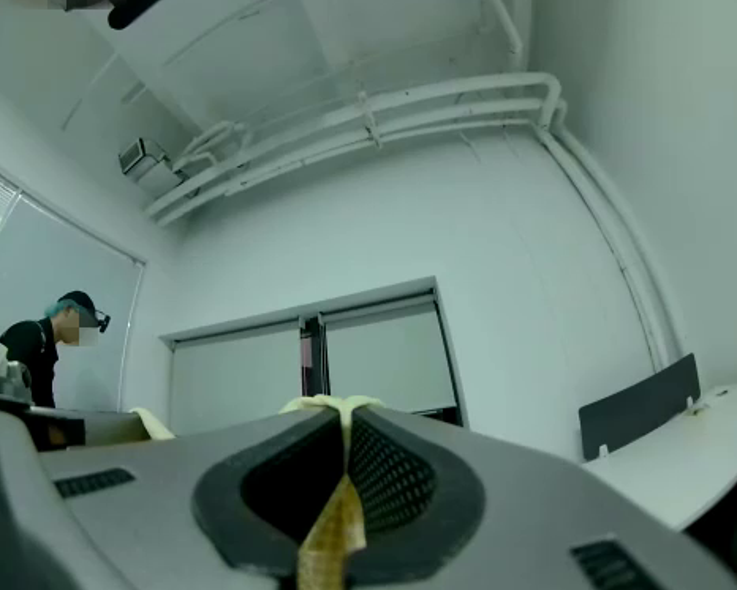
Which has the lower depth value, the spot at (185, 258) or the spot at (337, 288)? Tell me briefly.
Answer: It's the spot at (337, 288).
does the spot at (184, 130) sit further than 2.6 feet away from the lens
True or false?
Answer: True
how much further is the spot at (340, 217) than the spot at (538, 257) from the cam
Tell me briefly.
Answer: It's 1.3 feet farther away.
